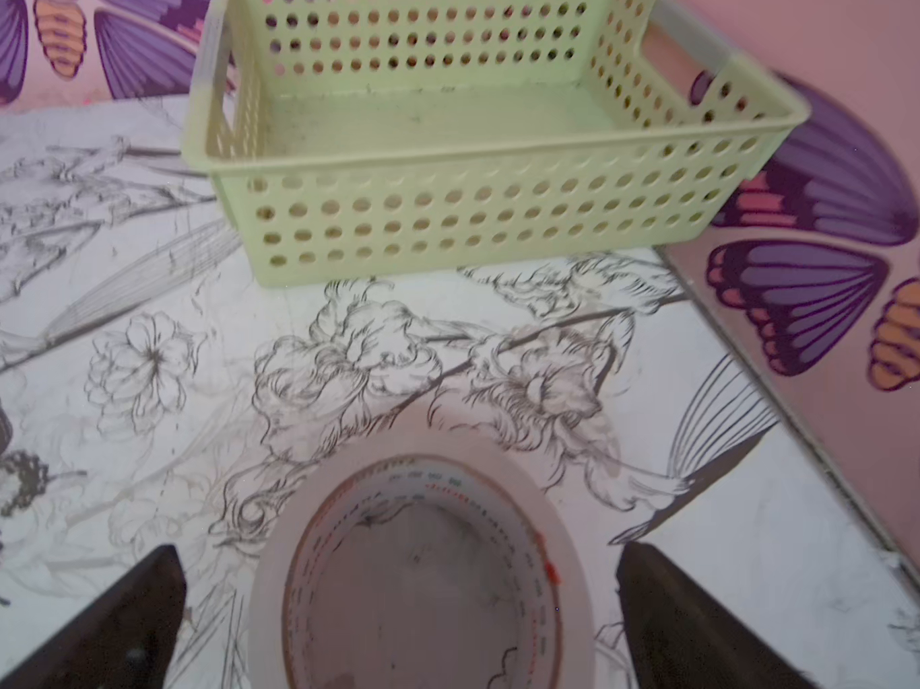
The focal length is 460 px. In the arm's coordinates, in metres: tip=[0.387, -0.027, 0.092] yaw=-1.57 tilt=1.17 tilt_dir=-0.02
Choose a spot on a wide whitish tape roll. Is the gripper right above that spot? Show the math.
Wide whitish tape roll: at (381, 620)
Where the gripper would land: (393, 640)
Offset right in the picture ≈ -0.004 m
Offset up in the picture ≈ 0.005 m
Picture right, in the arm's axes = (cos(yaw), sin(yaw)) = (cos(-1.57), sin(-1.57)) = (0.001, -1.000)
Picture up, in the arm's axes = (-sin(yaw), cos(yaw)) = (1.000, 0.001)
Move = offset right * picture right + offset up * picture up = -0.004 * (0.001, -1.000) + 0.005 * (1.000, 0.001) = (0.005, 0.004) m
New position = tip + move = (0.387, -0.027) + (0.005, 0.004) = (0.392, -0.023) m
Length of the move = sqrt(0.005^2 + 0.004^2) = 0.006 m
Lined up (within 0.02 m)? 0.006 < 0.02, so yes
